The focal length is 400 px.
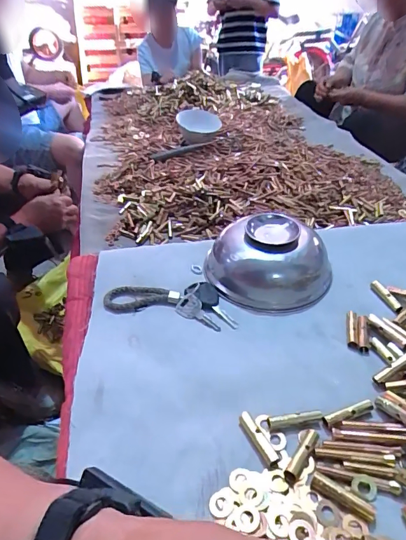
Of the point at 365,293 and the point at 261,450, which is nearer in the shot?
the point at 261,450

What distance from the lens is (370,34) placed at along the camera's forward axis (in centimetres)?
197.1

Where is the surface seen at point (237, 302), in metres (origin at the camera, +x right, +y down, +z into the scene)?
(0.036, 0.035, 0.425)

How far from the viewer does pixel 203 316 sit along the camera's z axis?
0.407 m

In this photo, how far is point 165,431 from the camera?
310mm

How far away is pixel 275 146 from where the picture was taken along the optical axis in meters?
1.151

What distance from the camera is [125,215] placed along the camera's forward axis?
37.88 inches

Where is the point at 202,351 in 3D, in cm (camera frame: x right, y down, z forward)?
(0.0, 7.6, 37.6)

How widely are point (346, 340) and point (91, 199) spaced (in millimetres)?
827

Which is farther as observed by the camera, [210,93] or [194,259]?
[210,93]

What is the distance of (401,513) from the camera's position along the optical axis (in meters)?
0.268

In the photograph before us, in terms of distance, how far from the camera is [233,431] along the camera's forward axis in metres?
0.313

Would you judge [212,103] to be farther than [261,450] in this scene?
Yes

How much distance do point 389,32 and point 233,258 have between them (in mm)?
1902

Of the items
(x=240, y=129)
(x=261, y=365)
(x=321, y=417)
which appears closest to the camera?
(x=321, y=417)

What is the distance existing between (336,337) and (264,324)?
70mm

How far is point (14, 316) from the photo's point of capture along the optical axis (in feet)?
2.614

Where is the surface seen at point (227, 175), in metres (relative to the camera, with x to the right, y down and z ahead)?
(0.064, -0.247, 1.043)

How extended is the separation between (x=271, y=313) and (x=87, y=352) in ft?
0.608

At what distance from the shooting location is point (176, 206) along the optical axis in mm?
935

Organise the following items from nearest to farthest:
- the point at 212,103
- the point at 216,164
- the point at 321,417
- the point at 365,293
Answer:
the point at 321,417, the point at 365,293, the point at 216,164, the point at 212,103

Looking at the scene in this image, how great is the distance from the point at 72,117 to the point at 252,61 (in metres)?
1.293

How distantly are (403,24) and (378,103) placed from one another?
393 millimetres
